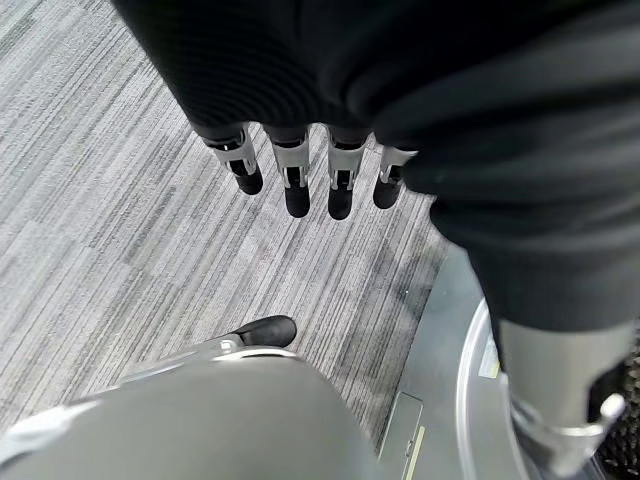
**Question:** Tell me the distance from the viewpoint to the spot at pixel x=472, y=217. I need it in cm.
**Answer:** 7.5 cm

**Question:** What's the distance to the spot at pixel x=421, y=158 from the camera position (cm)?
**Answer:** 7.4 cm

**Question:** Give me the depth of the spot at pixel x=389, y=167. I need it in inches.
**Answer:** 5.8 in

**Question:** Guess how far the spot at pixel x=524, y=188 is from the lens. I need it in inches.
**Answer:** 2.6 in

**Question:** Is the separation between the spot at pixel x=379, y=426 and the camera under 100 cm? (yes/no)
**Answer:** yes

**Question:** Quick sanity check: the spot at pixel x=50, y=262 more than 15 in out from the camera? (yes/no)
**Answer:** yes

